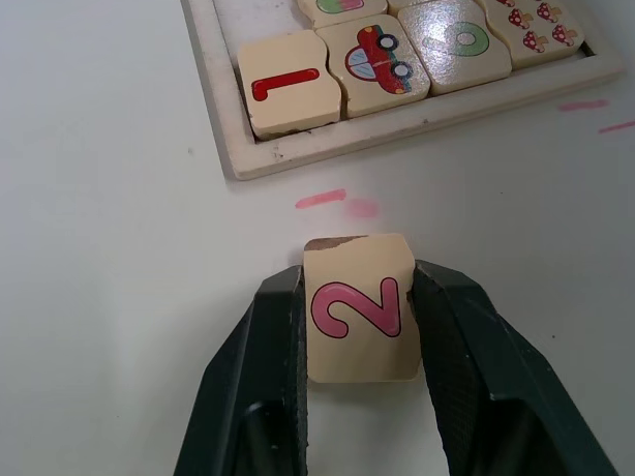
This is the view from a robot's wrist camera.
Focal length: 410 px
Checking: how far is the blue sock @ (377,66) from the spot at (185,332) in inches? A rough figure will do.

blue sock not found

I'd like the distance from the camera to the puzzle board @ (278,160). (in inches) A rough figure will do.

5

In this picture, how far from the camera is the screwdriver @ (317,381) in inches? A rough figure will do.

not in the image

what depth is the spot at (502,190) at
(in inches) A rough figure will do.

5

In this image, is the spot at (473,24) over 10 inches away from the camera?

no

